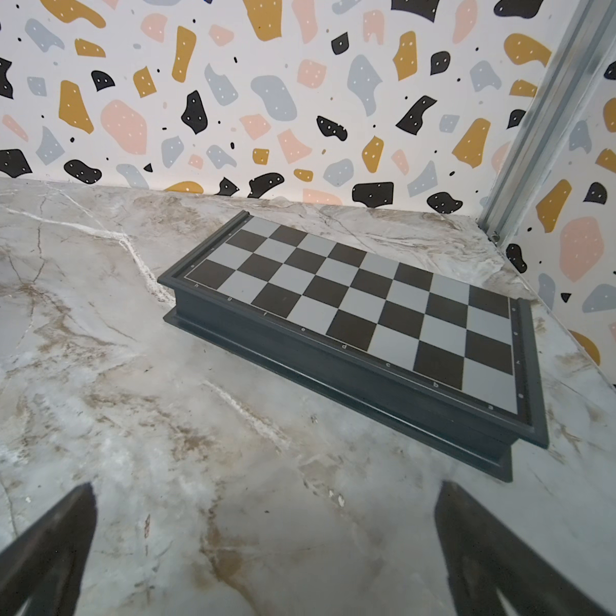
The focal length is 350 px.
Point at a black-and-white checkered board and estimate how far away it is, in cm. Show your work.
Location: (423, 322)
Opposite edges: (215, 248), (520, 360)
Span in the image = √((520 − 215)² + (360 − 248)²) = 325 px
Physical span ≈ 22.3 cm
Depth = focal length × physical span / span in the image = 350 × 22.3 / 325 = 24.0 cm
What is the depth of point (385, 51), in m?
0.380
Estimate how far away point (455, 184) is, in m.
0.461
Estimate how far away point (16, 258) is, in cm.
31.6
